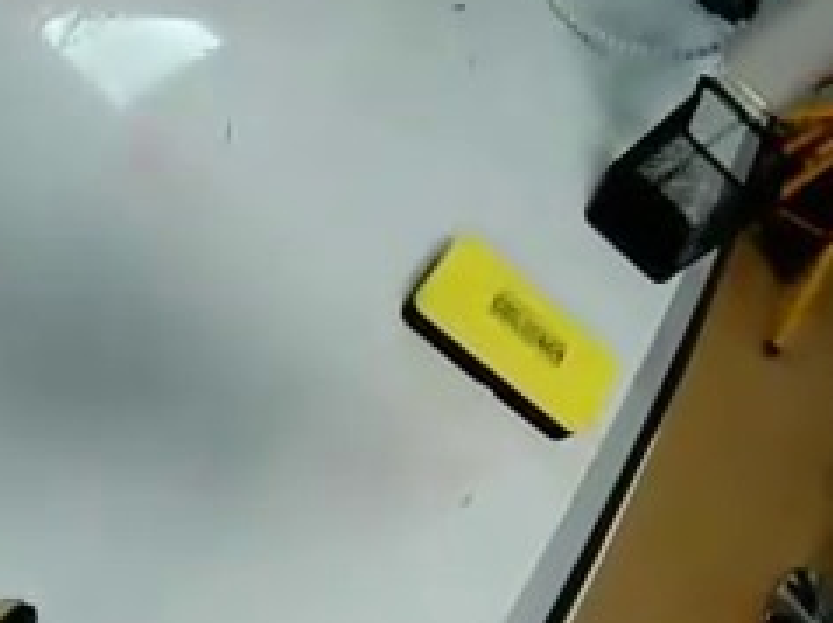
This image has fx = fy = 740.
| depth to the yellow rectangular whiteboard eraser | 0.357 metres |
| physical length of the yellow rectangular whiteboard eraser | 0.111 metres |
